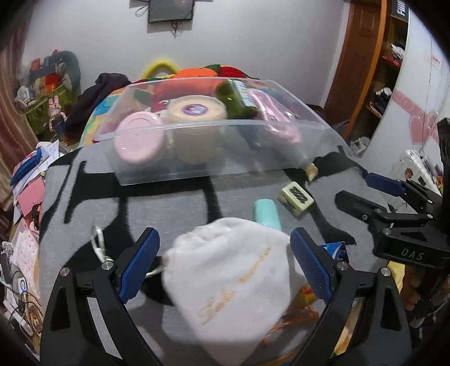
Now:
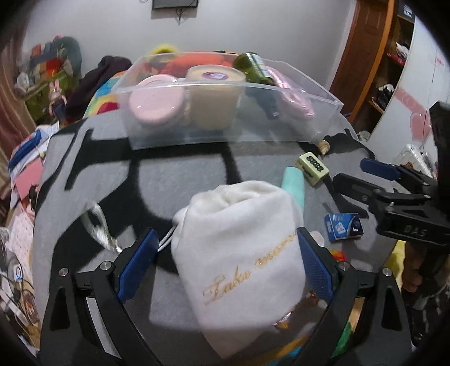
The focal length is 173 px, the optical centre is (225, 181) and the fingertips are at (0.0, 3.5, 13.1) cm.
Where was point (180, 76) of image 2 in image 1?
[164, 108]
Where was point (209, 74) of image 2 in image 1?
[189, 108]
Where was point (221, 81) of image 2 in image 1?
[199, 118]
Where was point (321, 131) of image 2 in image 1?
[308, 156]
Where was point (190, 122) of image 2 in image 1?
[174, 155]
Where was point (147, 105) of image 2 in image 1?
[131, 146]
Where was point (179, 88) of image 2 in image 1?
[159, 130]
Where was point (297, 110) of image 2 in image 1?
[281, 139]
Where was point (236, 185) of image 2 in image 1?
[213, 223]
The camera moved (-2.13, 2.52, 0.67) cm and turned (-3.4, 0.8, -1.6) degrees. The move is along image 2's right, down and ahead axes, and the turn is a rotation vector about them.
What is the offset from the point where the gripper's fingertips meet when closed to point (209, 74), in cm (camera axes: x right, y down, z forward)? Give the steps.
Match in image 1: (189, 108)
Lens distortion: significant, but it mostly cancels in the depth
With the camera's turn undone = (189, 108) rotated by (3.4, -0.8, 1.6) degrees = (188, 94)
Parallax in x = 188 - 209 = -21 px
Pixels from centre = 188 - 225 = -37 px
Depth = (focal length * move right - pixels from centre * move ahead) / parallax = (173 * (-2.13) - (-37) * 0.67) / (-21) = (-368.49 - (-24.79)) / (-21) = -343.7 / (-21) = 16.4 cm
Right of the camera: about -1.8 cm
Down from the camera: about -11.9 cm
From the fingertips = (right, down, depth) - fingertips = (-1.8, -11.9, 16.4) - (0.0, 3.5, 13.1) = (-1.8, -15.4, 3.3) cm
Between the fingers? no
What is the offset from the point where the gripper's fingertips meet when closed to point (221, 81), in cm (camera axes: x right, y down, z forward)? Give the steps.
Match in image 1: (199, 118)
Lens distortion: too large to triangulate
Depth by eye: about 13.2 cm
Right of the camera: about -0.4 cm
Down from the camera: about -8.7 cm
From the fingertips = (right, down, depth) - fingertips = (-0.4, -8.7, 13.2) - (0.0, 3.5, 13.1) = (-0.4, -12.2, 0.1) cm
Between the fingers? no
